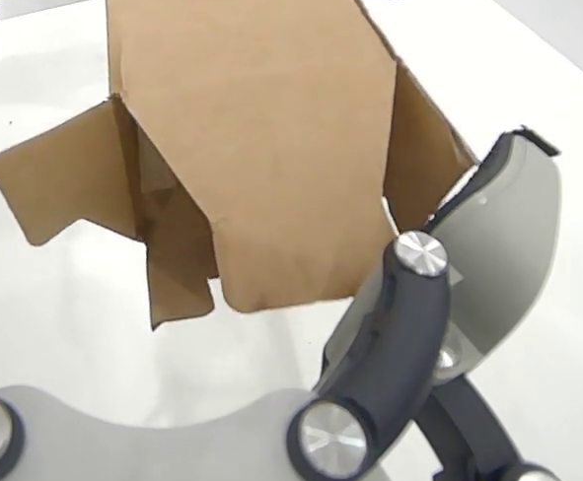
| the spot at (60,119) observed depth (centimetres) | 40.9 |
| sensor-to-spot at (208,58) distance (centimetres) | 12.7 |
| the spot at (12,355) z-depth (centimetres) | 30.5 |
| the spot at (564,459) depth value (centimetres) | 30.8 |
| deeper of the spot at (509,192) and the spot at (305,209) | spot at (305,209) |
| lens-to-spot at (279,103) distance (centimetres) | 12.5 |
